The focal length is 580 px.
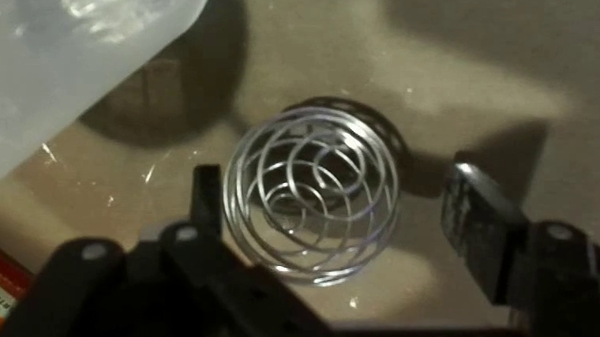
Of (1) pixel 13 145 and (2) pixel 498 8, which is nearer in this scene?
(1) pixel 13 145

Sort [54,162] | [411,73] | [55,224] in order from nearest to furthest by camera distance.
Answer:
[411,73]
[54,162]
[55,224]

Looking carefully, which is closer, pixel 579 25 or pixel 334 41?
pixel 579 25

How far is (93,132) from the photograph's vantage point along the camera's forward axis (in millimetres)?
229

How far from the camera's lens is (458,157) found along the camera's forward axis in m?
0.183

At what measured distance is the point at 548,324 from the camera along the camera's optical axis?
3.73 inches

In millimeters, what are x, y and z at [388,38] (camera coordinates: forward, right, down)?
(171, 25, -38)

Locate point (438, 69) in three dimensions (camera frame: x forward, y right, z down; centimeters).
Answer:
(17.1, 3.9, -2.9)

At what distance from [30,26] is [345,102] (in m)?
0.106

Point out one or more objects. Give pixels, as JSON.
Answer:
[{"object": "silver wire coil ball", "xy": [311, 196]}]

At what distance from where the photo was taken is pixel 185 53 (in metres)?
0.196

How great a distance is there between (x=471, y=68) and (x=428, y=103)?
16 millimetres

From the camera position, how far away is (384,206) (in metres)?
0.202

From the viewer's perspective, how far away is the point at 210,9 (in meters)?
0.185

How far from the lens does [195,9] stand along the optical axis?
0.578 feet

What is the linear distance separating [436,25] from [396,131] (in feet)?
0.116

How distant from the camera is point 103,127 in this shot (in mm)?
226
